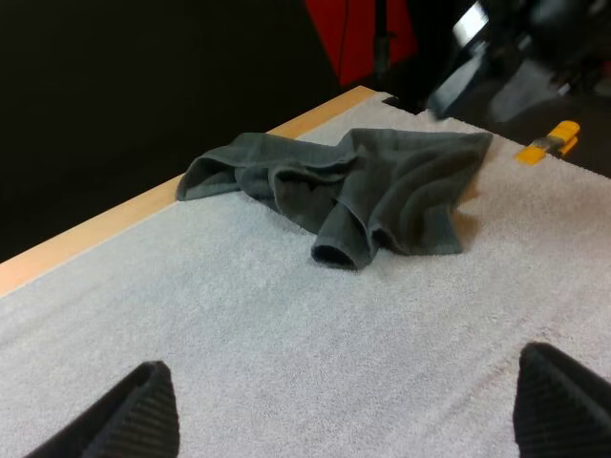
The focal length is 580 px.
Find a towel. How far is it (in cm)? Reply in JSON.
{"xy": [363, 192], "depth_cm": 59.6}
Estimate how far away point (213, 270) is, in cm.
58.6
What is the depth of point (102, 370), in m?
0.49
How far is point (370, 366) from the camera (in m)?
0.47
